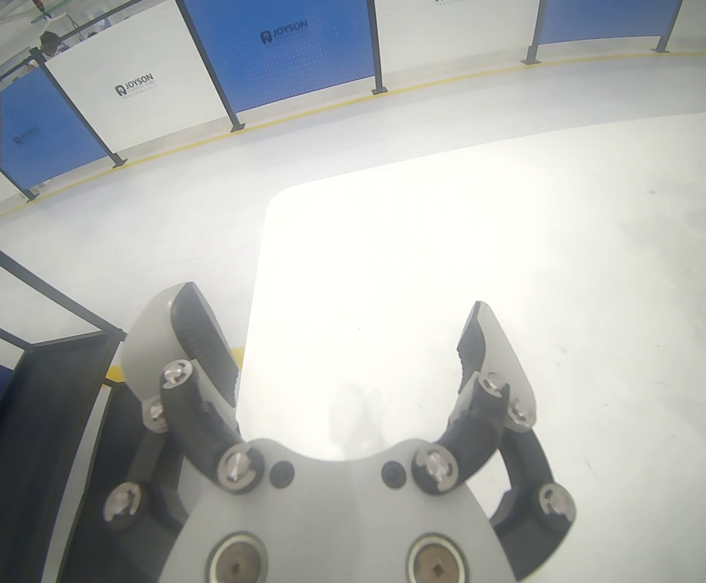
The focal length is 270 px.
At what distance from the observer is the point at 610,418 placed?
0.183m

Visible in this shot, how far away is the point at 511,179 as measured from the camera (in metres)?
0.358

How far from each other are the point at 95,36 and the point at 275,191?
2256 mm

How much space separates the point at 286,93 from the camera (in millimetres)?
2532

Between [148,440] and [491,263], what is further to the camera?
[491,263]

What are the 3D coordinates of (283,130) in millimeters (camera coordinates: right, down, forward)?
(-552, -1511, 2430)

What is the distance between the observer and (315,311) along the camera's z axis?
29.1 cm

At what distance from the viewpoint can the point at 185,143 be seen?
8.925 ft

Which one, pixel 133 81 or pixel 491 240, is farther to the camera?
pixel 133 81

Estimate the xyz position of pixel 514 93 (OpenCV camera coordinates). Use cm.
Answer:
(142.1, -163.1, 205.3)

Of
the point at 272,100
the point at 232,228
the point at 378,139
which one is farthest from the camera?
the point at 272,100

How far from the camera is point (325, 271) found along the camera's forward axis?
0.323m

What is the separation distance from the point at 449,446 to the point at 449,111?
2.603 meters

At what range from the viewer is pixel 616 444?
0.568 feet

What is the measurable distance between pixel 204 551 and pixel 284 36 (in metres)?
3.125

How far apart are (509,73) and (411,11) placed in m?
1.057

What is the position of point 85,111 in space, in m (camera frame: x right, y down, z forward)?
(-2.623, -1.829, 2.433)

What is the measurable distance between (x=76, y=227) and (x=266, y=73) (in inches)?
85.59

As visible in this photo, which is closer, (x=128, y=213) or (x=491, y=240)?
(x=491, y=240)

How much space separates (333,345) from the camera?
0.263m

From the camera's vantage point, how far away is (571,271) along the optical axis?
0.260 metres

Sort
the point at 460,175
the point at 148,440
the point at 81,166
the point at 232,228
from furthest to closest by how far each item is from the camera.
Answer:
the point at 81,166 > the point at 232,228 > the point at 460,175 > the point at 148,440

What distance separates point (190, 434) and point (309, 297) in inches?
9.33
